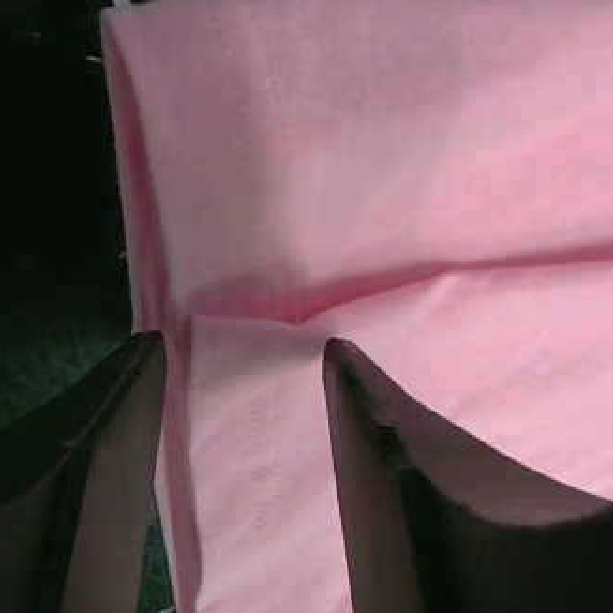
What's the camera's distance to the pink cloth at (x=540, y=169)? roughly 0.163 m
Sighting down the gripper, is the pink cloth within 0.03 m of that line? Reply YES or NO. NO
